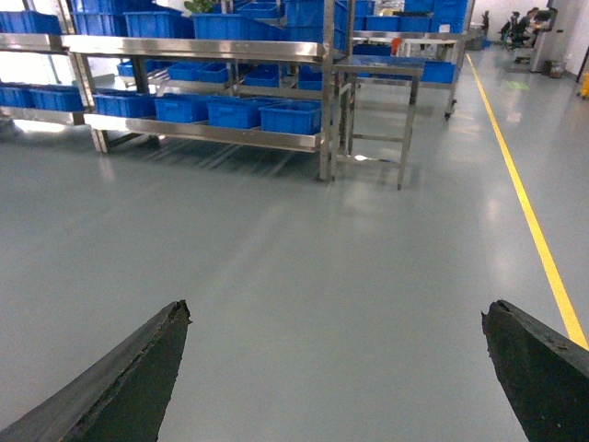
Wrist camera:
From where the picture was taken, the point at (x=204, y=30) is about 90.0 in away.
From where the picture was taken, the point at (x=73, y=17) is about 102.9 in away.
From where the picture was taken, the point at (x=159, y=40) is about 92.5 in away.
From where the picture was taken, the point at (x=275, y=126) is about 94.5 in away.
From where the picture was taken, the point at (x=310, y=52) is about 81.6 in away.
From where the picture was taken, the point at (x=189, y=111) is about 103.0 in away.
